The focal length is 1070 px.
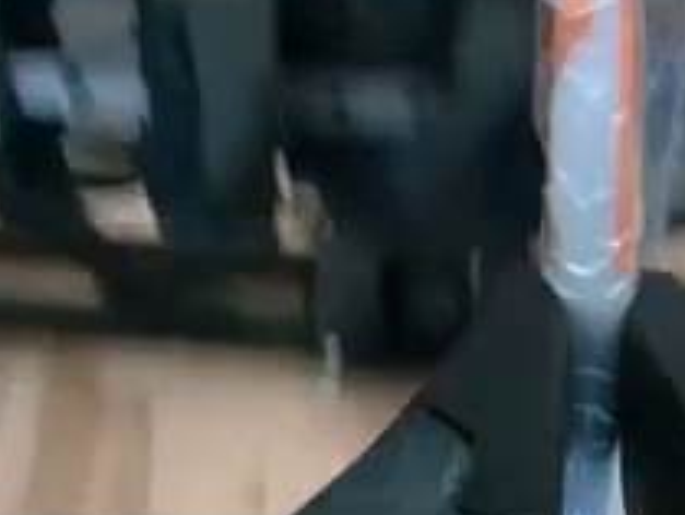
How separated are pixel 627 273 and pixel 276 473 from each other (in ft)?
1.61

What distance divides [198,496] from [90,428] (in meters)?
0.07

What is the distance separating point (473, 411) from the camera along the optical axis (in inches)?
2.91

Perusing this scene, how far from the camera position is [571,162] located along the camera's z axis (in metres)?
0.10

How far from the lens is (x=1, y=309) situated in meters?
0.61

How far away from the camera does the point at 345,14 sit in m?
0.24

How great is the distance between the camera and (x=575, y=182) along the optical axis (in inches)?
3.74

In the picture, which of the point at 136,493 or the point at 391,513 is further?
the point at 136,493

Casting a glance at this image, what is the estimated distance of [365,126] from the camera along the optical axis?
24.2cm

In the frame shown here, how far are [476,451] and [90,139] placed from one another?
0.697 feet

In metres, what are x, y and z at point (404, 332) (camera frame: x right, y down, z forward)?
(0.038, 0.042, 0.614)

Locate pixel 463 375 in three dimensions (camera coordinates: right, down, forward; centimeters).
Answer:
(0.9, 0.9, 8.0)

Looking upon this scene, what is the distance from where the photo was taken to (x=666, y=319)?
0.09 m

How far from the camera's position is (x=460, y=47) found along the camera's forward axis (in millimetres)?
237

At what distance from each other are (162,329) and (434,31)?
41.0cm

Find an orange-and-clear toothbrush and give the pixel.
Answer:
[585, 31]
